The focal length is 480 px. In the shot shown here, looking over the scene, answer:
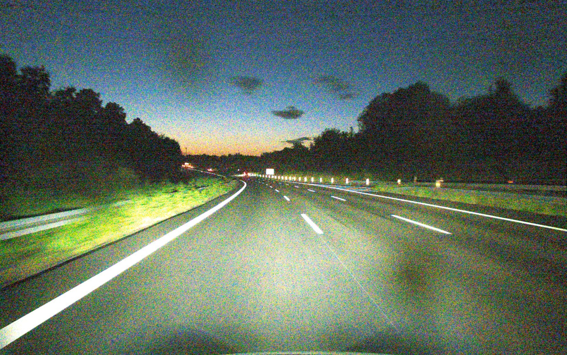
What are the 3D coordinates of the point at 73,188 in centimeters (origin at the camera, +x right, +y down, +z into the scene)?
(-620, 39, 1381)

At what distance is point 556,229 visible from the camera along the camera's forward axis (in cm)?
1445

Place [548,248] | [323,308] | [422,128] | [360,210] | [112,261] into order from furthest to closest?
1. [422,128]
2. [360,210]
3. [548,248]
4. [112,261]
5. [323,308]

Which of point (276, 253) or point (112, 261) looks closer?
point (112, 261)

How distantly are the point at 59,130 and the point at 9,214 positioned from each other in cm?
6644

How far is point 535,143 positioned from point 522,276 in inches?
1711

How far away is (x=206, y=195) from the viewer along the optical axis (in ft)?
102

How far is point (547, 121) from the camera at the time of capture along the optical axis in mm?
42948

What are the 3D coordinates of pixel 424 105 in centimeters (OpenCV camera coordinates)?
(2157, -1040, 7563)

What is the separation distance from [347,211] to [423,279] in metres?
13.7

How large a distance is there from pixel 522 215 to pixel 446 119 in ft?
151

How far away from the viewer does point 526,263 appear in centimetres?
881

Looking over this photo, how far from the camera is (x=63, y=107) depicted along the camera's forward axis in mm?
75233

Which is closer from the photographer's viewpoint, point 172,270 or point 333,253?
point 172,270

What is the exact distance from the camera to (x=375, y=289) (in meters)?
6.65

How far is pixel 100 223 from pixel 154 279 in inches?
217

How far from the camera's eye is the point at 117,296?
6.03 metres

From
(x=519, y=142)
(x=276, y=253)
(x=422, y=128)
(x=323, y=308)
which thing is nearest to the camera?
(x=323, y=308)

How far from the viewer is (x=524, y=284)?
23.1 feet

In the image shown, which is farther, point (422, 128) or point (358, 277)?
point (422, 128)

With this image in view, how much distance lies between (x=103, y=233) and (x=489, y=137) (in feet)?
153

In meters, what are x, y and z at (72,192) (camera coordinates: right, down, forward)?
(-5.87, 0.46, 12.97)

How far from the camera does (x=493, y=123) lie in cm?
5001
